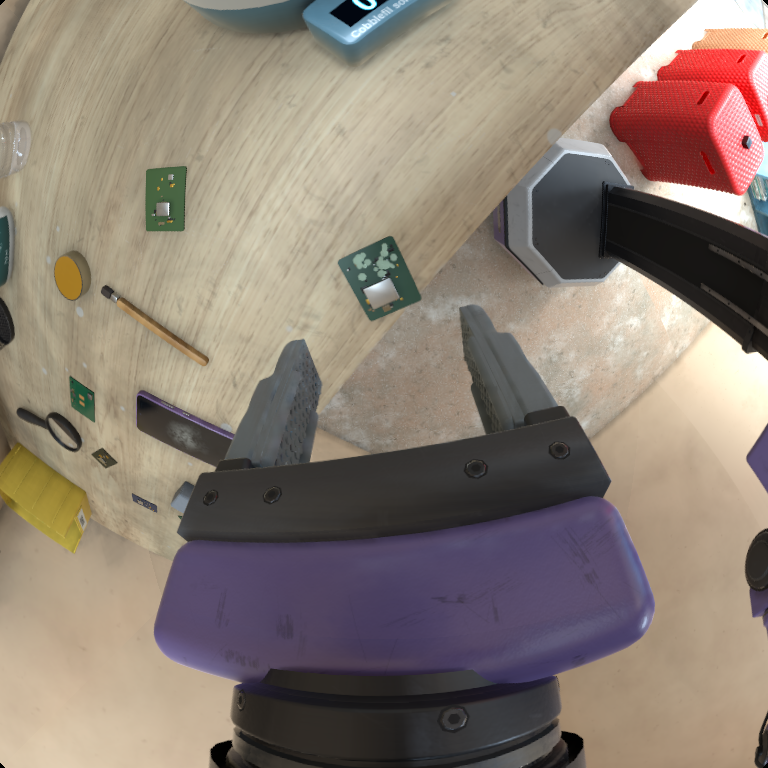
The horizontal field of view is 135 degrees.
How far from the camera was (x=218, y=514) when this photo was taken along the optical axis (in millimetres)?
63

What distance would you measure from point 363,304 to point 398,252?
52mm

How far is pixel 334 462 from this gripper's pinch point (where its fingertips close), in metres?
0.091

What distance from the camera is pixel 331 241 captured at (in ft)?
0.758

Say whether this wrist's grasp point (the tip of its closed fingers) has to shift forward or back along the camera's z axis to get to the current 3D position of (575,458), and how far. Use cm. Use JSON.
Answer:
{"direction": "back", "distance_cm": 9.7}

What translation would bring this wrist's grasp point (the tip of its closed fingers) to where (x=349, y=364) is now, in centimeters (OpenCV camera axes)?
(-3.3, -0.1, 14.7)

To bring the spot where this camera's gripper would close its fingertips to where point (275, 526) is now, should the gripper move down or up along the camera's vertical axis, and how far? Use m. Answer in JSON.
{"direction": "down", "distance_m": 0.046}

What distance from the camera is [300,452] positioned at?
119 mm

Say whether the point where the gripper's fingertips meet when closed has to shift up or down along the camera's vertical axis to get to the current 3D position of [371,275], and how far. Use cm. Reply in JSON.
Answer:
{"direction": "up", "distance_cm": 6.9}

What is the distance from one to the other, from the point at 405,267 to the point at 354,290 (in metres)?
0.045

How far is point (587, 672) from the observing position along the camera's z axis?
90.5 centimetres

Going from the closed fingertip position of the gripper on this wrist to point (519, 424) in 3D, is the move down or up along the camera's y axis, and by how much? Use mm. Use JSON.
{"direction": "down", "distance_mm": 28}

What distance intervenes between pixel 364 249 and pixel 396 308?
5.7 centimetres

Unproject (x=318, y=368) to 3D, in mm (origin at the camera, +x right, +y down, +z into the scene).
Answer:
(-62, -15, 301)

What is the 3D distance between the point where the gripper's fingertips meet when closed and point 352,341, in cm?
13.7

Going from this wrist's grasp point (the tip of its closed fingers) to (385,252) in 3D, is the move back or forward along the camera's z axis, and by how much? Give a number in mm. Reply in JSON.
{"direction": "forward", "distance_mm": 83}

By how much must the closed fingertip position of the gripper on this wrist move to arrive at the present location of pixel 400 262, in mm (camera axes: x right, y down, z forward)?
(12, -77, 89)

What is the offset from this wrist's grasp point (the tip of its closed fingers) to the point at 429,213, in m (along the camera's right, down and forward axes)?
(0.033, -0.110, 0.066)

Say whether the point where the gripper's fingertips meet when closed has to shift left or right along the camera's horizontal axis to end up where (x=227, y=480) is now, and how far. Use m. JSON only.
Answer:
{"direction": "left", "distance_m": 0.039}

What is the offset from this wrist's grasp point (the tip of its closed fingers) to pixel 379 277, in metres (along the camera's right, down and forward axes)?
(-0.005, -0.067, 0.096)
